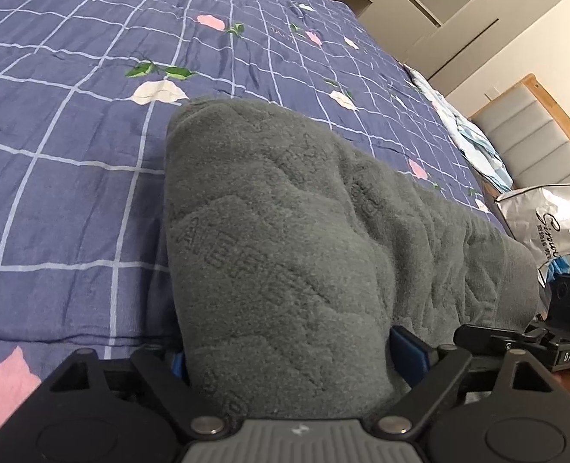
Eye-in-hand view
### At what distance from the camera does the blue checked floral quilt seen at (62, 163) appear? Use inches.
Approx. 5.9 in

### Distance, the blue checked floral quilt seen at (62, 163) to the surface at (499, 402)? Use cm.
Approx. 22.1 cm

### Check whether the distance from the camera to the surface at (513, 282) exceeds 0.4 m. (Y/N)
N

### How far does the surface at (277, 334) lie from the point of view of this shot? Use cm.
Approx. 8.9 cm

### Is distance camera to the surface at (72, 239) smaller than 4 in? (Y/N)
N

